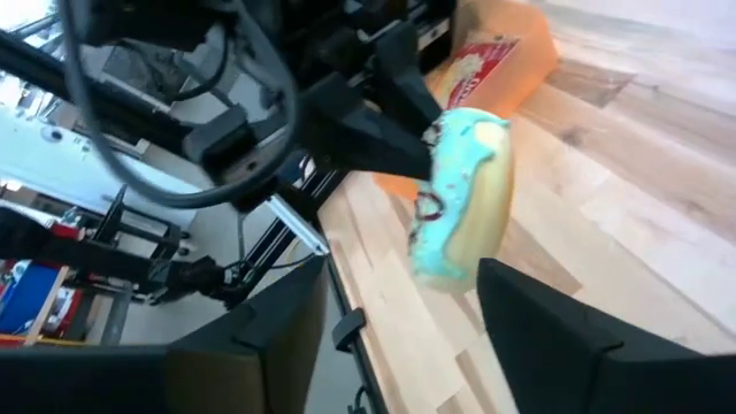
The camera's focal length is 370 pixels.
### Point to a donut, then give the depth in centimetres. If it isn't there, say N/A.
[462, 197], 13.1 centimetres

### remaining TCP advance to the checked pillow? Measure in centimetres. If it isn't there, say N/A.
N/A

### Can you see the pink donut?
No

